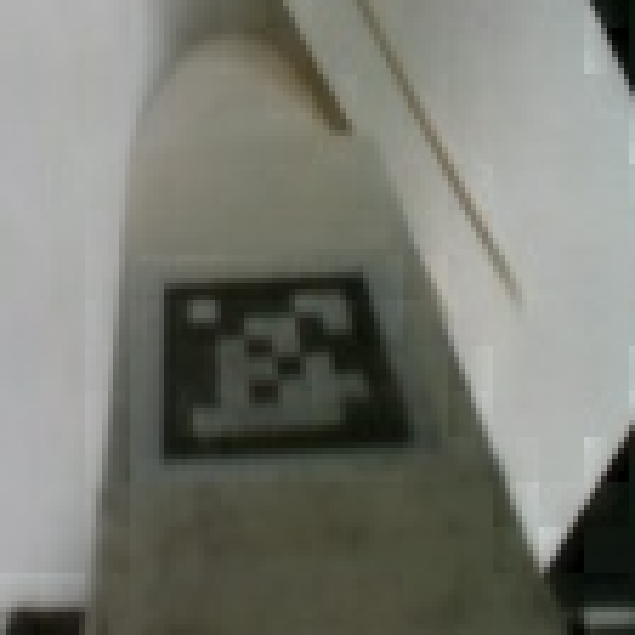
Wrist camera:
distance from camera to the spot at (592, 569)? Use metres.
0.168m

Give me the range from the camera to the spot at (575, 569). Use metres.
0.167m

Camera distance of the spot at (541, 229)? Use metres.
0.122m

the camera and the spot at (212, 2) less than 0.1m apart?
no

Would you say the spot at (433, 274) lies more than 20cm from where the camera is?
no

